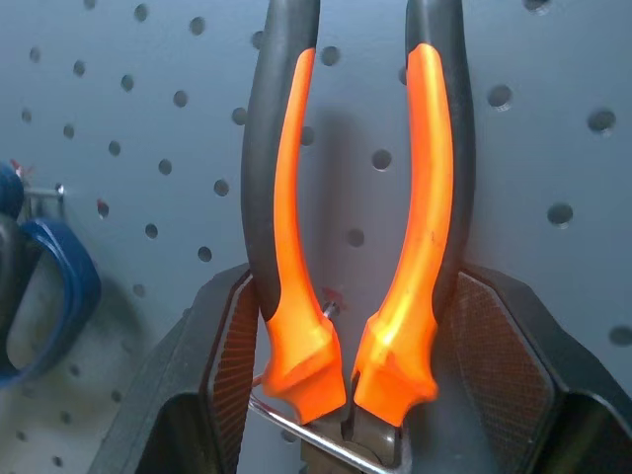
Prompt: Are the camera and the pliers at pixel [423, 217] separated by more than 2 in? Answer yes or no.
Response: Yes

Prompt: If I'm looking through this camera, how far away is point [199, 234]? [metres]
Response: 0.128

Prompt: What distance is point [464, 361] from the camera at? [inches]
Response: 3.4

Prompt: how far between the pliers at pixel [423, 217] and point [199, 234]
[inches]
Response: 3.0

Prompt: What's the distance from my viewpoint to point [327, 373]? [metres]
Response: 0.088

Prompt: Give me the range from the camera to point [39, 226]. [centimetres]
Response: 12.8

